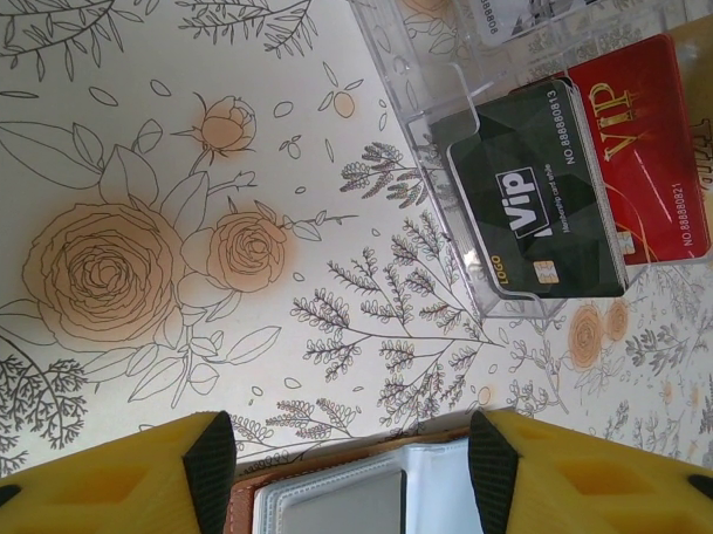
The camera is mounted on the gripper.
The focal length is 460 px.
- How far ahead, along the approach direction, is the red VIP card at pixel [631, 86] from the gripper fingers?
A: 0.16m
B: 0.05m
C: 0.09m
- C
